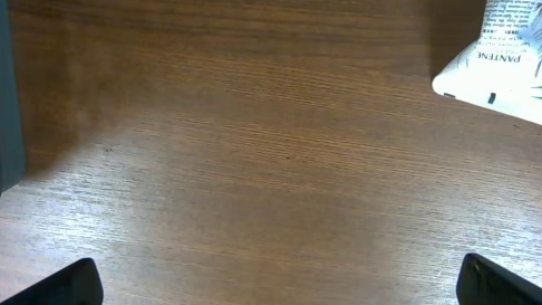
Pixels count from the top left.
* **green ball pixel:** not in view
